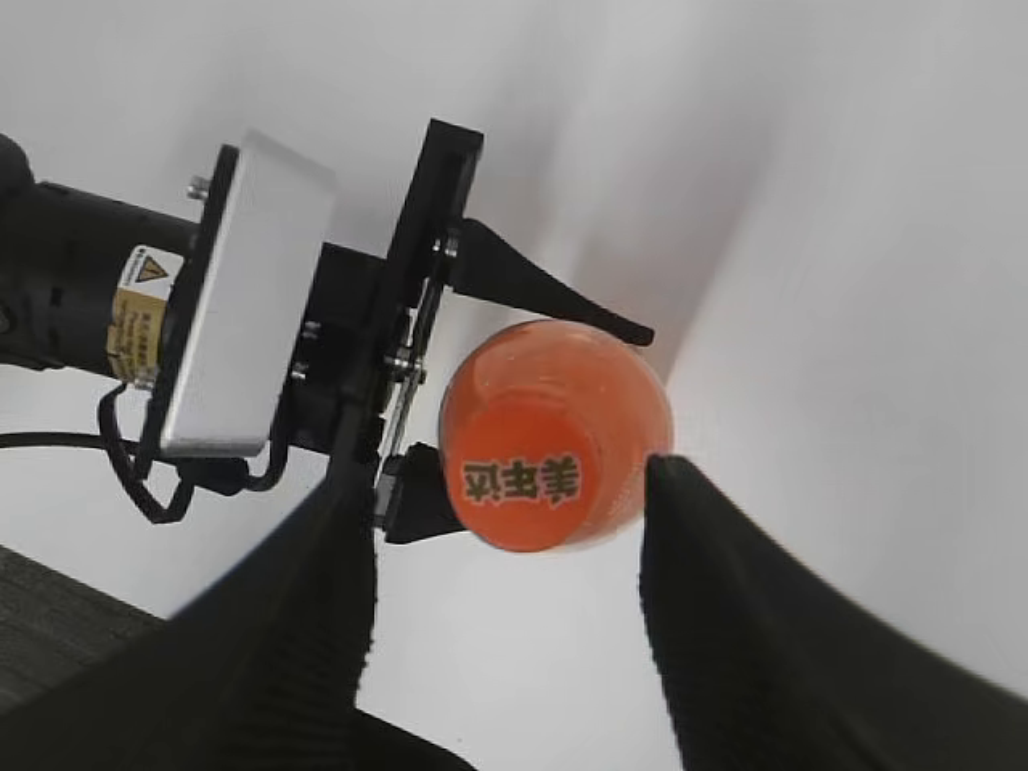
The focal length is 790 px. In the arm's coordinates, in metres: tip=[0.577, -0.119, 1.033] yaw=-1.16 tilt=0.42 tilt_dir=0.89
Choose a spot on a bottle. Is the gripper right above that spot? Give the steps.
Bottle: pixel (554, 416)
Where the gripper would land: (536, 483)
Gap right in the image ≈ 0.003 m
Gap up in the image ≈ 0.013 m
Image right, in the arm's axes = (cos(yaw), sin(yaw)) = (cos(-1.16), sin(-1.16)) = (0.399, -0.917)
Image up, in the arm's axes = (-sin(yaw), cos(yaw)) = (0.917, 0.399)
Move = gap right × image right + gap up × image up = 0.003 × (0.399, -0.917) + 0.013 × (0.917, 0.399) = (0.013, 0.002) m
New position = tip + move = (0.577, -0.119) + (0.013, 0.002) = (0.590, -0.117) m
Distance to move = √(0.013² + 0.002²) = 0.013 m
Lined up (within 0.02 m)? 0.013 < 0.02, so yes
